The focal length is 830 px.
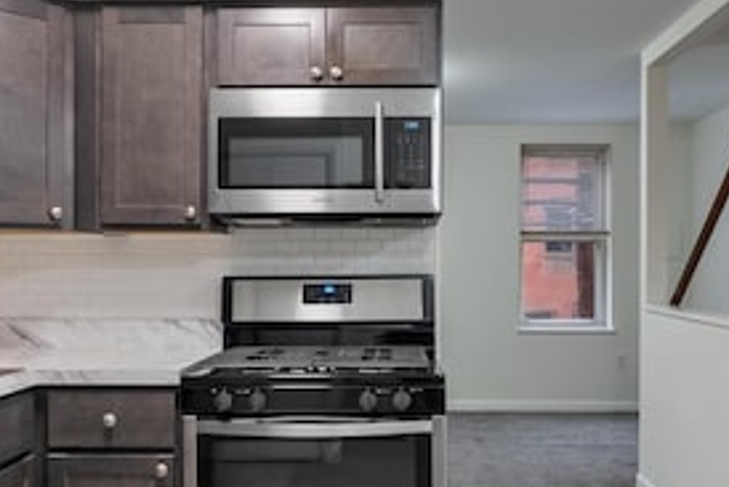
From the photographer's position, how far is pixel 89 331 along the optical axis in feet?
10.1

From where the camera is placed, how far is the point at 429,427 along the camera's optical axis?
2.42m

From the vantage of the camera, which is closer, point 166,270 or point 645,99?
point 166,270

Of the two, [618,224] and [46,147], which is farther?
[618,224]

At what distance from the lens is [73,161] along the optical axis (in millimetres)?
2830

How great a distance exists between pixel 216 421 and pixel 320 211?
2.50 feet

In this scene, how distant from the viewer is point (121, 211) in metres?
2.82

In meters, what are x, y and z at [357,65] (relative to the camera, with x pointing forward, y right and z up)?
(2.78, -0.02, 0.60)

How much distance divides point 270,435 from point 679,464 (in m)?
2.32

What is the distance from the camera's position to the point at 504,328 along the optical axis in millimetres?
6800

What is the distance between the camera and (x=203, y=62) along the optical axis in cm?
282

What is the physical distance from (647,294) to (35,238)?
307 centimetres

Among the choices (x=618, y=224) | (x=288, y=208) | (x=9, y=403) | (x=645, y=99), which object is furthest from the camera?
(x=618, y=224)

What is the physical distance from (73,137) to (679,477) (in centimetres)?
303

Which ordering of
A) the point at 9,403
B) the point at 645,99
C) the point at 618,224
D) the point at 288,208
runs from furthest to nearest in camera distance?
the point at 618,224 → the point at 645,99 → the point at 288,208 → the point at 9,403

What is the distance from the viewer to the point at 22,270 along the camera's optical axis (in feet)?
10.1

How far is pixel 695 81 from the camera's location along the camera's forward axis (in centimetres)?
533

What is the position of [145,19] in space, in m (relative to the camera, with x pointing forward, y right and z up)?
(2.83, -0.75, 0.76)

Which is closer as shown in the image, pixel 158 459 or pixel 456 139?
pixel 158 459

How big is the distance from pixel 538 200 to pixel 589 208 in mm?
428

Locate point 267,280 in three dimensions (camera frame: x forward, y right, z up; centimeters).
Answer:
(306, -35, -13)

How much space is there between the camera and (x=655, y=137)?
14.5 ft

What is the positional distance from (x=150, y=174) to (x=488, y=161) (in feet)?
14.4
